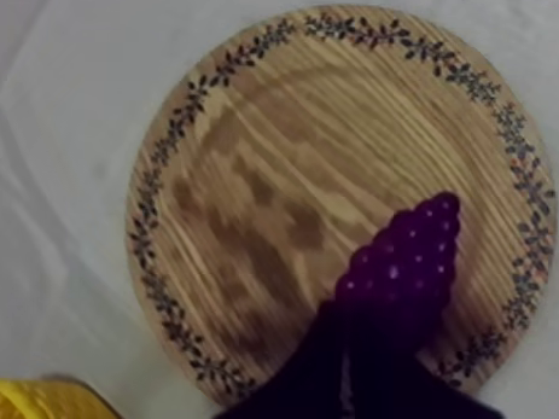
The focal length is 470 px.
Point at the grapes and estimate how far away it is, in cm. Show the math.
Location: (403, 261)
Opposite edges: (371, 241), (451, 286)
Size in pixels = sqrt((451 - 371)**2 + (286 - 241)**2) = 92 px
Physical size ~ 6.5 cm
Depth = focal length * physical size / size in pixels = 470 * 6.5 / 92 = 33.2 cm
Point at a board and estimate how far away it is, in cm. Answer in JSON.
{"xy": [269, 158], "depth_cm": 35.7}
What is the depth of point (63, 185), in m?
0.40
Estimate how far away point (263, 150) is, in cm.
35.9
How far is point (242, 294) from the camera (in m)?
0.35
